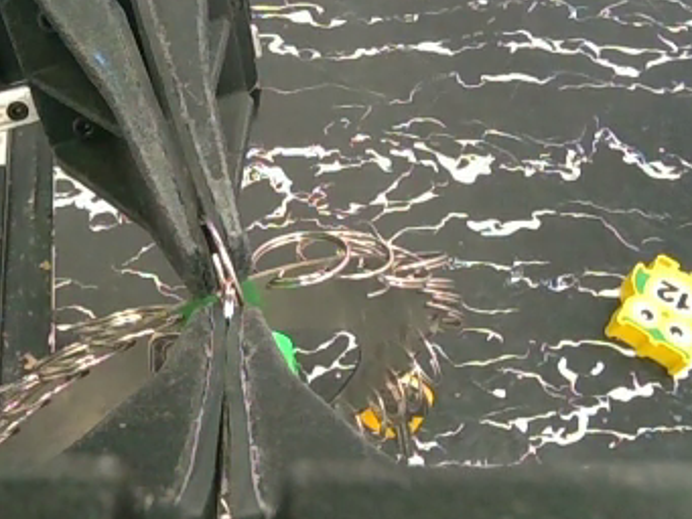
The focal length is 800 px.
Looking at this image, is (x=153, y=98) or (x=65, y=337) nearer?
(x=153, y=98)

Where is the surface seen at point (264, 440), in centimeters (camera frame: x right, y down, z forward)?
(-0.9, 1.9, 8.5)

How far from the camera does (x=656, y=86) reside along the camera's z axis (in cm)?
67.8

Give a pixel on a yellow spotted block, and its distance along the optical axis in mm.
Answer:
(662,307), 526 mm

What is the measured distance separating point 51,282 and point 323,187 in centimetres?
19.3

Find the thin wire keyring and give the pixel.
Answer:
[222, 270]

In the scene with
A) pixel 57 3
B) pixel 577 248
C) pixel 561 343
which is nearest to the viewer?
pixel 57 3

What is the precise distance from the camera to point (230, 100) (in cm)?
19.9

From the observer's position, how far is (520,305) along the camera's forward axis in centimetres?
52.8

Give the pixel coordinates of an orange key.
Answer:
[396,418]

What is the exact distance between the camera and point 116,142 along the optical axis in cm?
18.9

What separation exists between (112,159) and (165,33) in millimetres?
45

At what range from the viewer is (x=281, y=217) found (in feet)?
1.73

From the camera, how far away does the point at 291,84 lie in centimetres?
59.8

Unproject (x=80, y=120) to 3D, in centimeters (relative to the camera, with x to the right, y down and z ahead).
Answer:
(-6.7, -3.5, 19.3)

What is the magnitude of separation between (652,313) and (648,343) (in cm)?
2.0

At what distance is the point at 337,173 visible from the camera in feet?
1.83

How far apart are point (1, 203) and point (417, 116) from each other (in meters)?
0.31

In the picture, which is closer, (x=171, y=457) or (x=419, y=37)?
(x=171, y=457)

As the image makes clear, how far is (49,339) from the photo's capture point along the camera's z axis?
44.6cm
